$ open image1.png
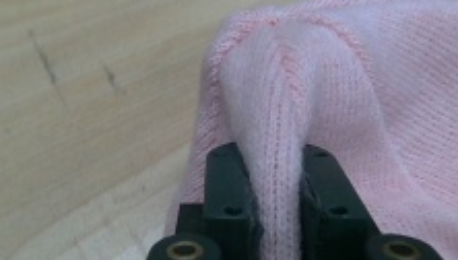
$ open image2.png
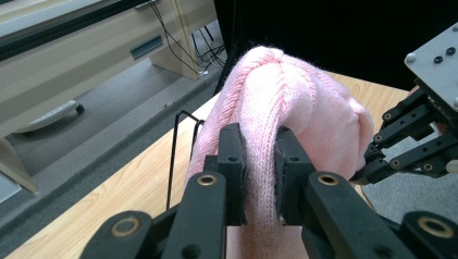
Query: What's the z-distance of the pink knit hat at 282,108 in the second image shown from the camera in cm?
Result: Maybe 9.7 centimeters.
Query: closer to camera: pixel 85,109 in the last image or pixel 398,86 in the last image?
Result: The nearer one is pixel 398,86 in the last image.
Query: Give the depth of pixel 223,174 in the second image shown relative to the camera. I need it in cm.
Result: About 7.7 centimeters from the camera.
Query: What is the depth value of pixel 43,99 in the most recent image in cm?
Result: 107.2 centimeters from the camera.
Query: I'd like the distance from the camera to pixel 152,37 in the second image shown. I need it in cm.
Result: Roughly 134.7 centimeters.
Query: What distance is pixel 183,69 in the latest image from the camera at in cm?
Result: The depth is 169.3 centimeters.
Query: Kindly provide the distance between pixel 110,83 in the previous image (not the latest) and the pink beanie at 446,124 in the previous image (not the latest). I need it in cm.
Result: About 12.7 centimeters, straight-line.
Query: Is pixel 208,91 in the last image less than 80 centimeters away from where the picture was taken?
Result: No
